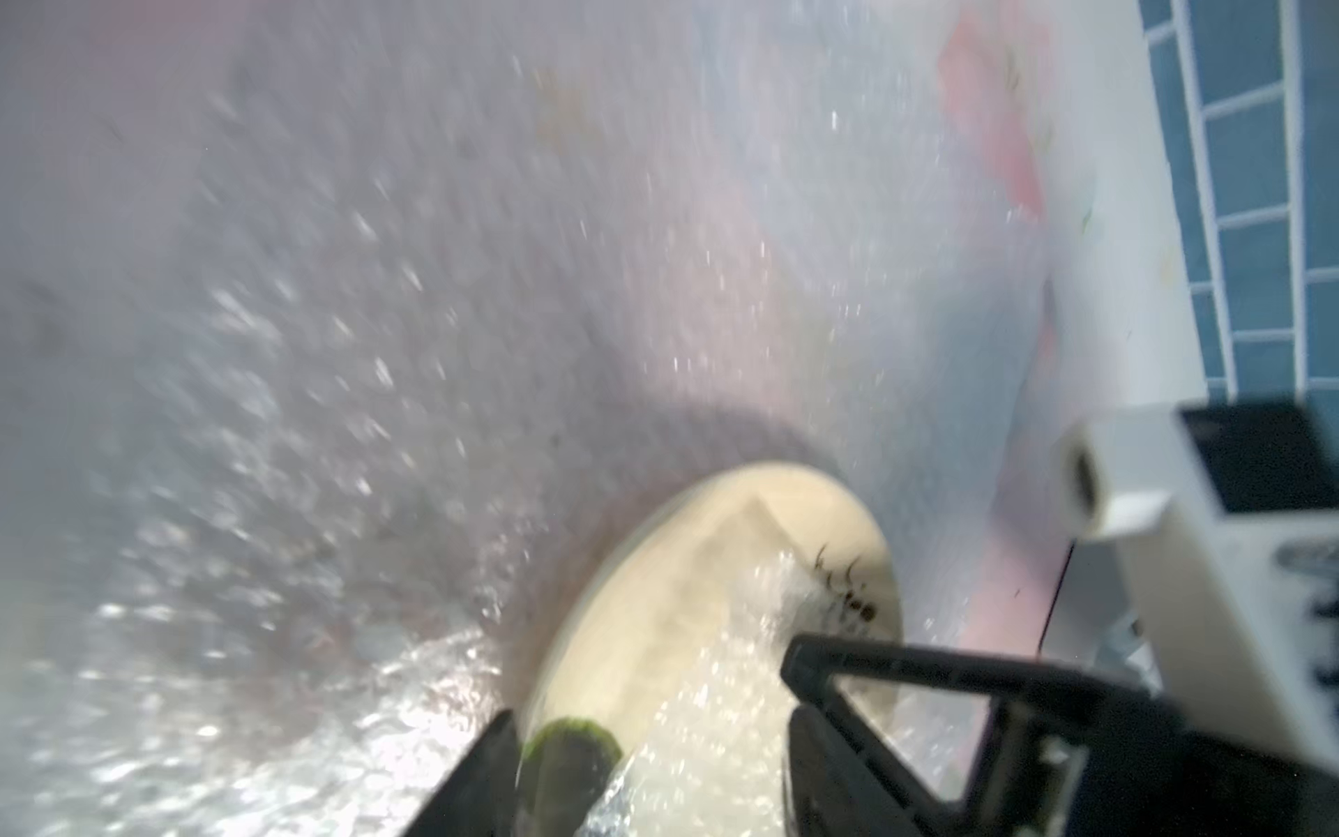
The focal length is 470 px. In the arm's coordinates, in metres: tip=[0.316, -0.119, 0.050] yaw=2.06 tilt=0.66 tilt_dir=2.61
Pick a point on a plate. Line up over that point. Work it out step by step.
Plate: pixel (694, 579)
Where the gripper would land: (605, 642)
Error right in the image ≈ 0.027 m
Error up in the image ≈ 0.010 m
Image right, in the arm's axes = (cos(yaw), sin(yaw)) = (cos(2.06), sin(2.06)) = (-0.470, 0.883)
Image up, in the arm's axes = (-sin(yaw), cos(yaw)) = (-0.883, -0.470)
Move = error right × image right + error up × image up = 0.027 × (-0.470, 0.883) + 0.010 × (-0.883, -0.470) = (-0.022, 0.019) m
Target = tip + move = (0.316, -0.119) + (-0.022, 0.019) = (0.294, -0.100) m
Length of the move = √((-0.022)² + 0.019²) = 0.029 m
Lined up before the move (within 0.02 m)? 0.029 ≥ 0.02, so no
